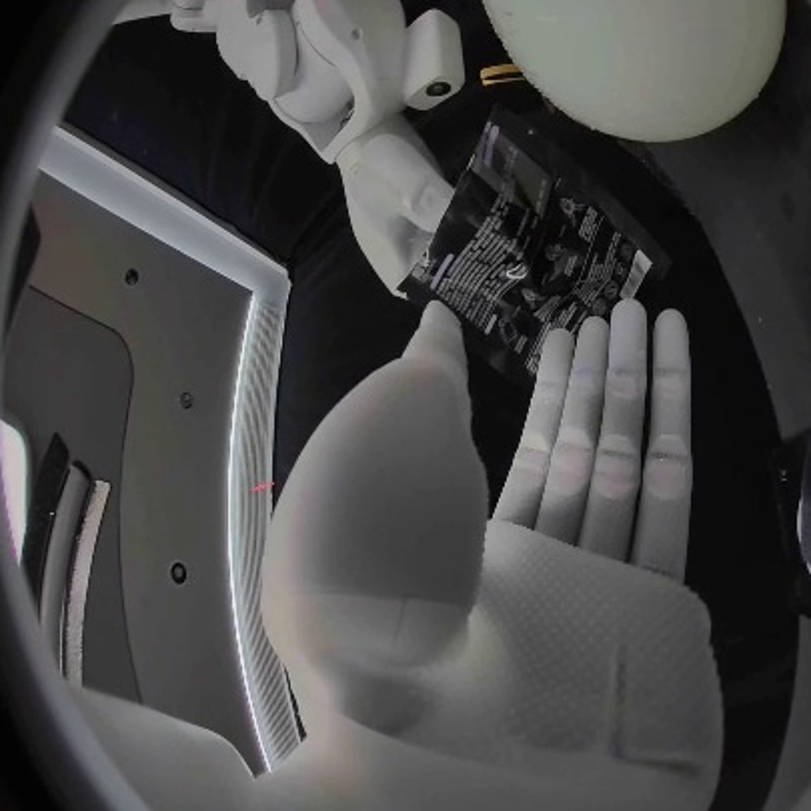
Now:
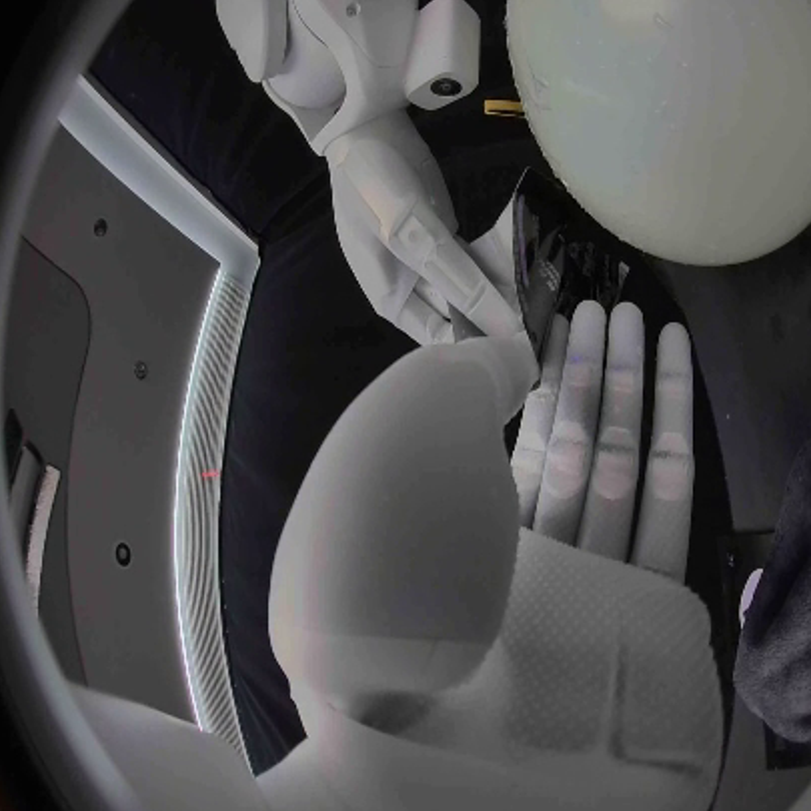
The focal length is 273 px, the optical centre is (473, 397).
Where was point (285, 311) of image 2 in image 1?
[320, 323]
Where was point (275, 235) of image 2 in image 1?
[302, 256]
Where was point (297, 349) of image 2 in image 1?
[335, 356]
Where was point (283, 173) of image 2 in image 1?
[302, 196]
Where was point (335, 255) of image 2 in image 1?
[358, 257]
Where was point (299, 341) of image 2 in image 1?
[336, 348]
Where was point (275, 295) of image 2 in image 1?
[309, 311]
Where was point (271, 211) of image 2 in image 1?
[296, 234]
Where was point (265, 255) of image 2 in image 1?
[295, 277]
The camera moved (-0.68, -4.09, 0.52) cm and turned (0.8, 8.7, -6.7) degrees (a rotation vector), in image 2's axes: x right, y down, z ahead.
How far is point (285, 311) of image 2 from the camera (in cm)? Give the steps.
Match in image 1: (320, 323)
Lens distortion: too large to triangulate
Estimated depth ≈ 91.9 cm
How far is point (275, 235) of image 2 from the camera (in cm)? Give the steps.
Match in image 1: (302, 256)
Lens distortion: too large to triangulate
Estimated depth ≈ 109.0 cm
